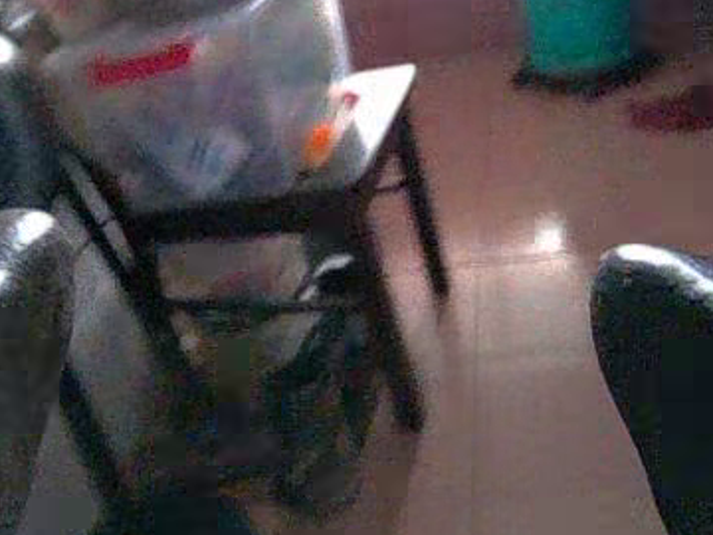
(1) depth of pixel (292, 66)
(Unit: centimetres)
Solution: 103.9 cm
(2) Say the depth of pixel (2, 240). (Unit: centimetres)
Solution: 8.5 cm
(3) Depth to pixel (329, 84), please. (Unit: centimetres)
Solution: 119.8 cm
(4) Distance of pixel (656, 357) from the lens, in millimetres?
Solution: 93 mm
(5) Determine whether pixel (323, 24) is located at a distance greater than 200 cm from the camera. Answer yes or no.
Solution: No
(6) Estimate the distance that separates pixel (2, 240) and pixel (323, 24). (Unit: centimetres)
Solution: 114.9 cm
